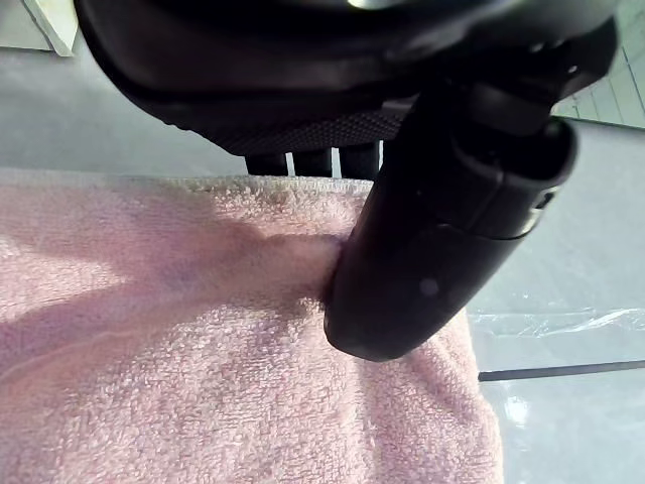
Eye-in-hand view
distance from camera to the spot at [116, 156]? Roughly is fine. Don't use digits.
Twenty centimetres

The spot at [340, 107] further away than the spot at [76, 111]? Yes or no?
No

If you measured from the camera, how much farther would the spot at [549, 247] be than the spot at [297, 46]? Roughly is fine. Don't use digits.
Twenty-three centimetres

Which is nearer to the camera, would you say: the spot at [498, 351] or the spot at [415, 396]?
The spot at [415, 396]

